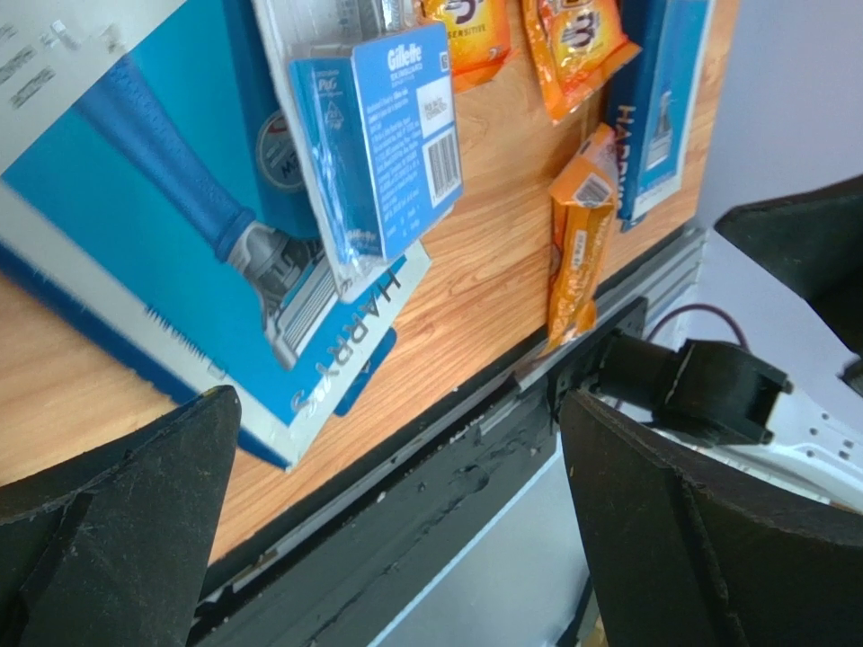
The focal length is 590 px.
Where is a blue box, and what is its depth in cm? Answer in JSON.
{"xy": [372, 91], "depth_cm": 18.1}
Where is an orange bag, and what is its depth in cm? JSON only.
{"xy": [576, 37], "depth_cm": 33.4}
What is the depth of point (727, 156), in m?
0.69
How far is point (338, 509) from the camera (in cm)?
34.4
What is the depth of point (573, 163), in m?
0.39
